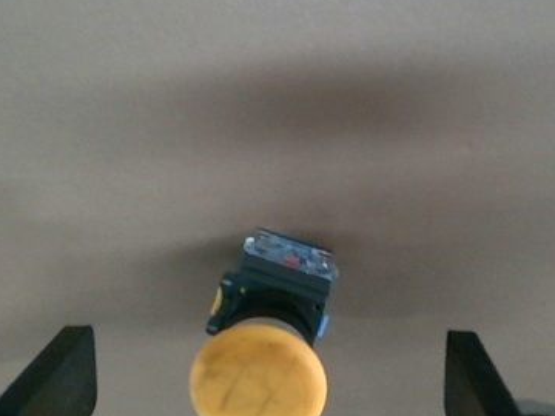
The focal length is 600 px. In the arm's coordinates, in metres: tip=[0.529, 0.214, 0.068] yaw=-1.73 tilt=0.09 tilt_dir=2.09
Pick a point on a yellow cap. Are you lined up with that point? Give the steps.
Yellow cap: pixel (258, 387)
Spot straight below the gripper: (277, 341)
Gap right in the picture ≈ -0.005 m
Gap up in the picture ≈ -0.012 m
Picture right, in the arm's axes = (cos(yaw), sin(yaw)) = (cos(-1.73), sin(-1.73)) = (-0.159, -0.987)
Picture up, in the arm's axes = (-sin(yaw), cos(yaw)) = (0.987, -0.159)
Move = gap right * picture right + gap up * picture up = -0.005 * (-0.159, -0.987) + (-0.012) * (0.987, -0.159) = (-0.011, 0.007) m
Goal = tip + move = (0.529, 0.214) + (-0.011, 0.007) = (0.518, 0.221) m
Distance to move = sqrt((-0.011)^2 + 0.007^2) = 0.013 m
Lined up (within 0.02 m)? 0.013 < 0.02, so yes
